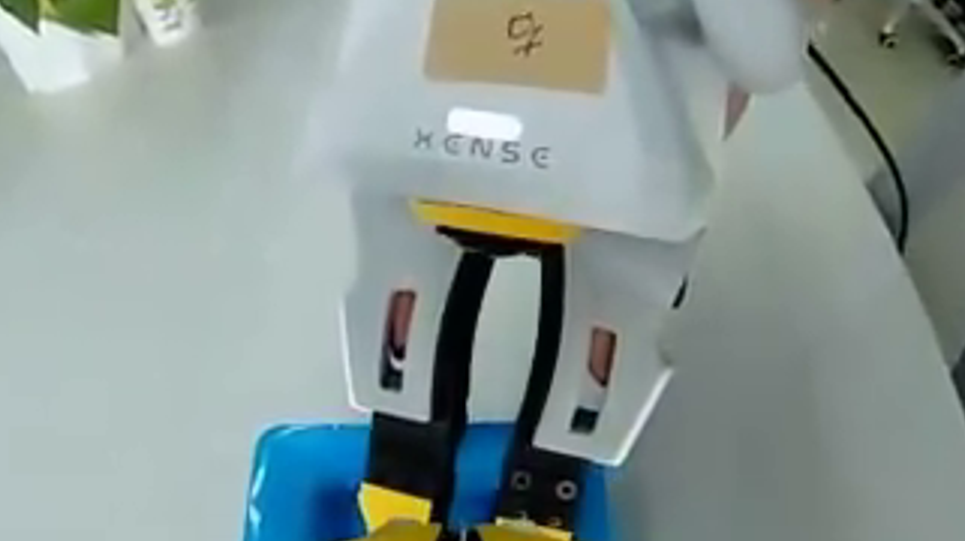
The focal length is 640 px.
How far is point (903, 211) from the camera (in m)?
0.308
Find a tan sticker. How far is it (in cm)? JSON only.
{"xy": [491, 34], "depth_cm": 8.5}
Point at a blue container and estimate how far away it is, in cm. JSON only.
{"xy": [305, 479], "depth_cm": 23.2}
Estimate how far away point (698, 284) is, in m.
0.309
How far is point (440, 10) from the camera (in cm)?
8.8
